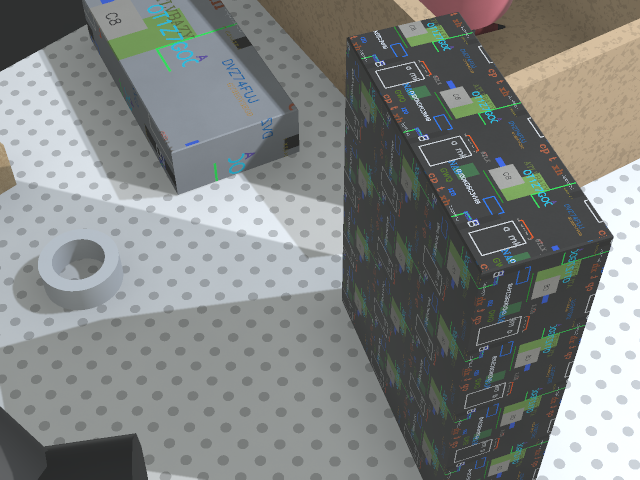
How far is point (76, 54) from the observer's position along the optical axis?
798mm

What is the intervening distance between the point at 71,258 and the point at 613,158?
0.359 m

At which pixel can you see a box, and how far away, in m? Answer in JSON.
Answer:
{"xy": [461, 251], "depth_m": 0.416}

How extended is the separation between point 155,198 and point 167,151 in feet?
0.122

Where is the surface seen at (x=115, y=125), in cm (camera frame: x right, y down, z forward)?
(-14.4, -8.1, 74.8)

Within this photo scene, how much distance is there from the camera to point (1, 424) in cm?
27.5

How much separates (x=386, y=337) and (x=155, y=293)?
16.3 cm

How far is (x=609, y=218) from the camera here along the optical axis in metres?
0.690

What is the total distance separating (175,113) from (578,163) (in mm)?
264

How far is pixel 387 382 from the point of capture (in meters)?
0.590

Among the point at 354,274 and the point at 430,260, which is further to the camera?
the point at 354,274

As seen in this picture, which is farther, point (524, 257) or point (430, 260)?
point (430, 260)

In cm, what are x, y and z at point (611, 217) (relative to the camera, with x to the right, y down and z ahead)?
(18.9, -1.5, 69.1)

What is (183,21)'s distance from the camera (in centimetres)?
75.8

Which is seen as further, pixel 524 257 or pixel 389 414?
pixel 389 414

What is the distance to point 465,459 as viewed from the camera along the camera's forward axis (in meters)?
0.519

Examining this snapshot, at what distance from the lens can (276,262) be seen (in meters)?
0.668

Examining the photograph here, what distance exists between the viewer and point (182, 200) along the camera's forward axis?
70.2 cm
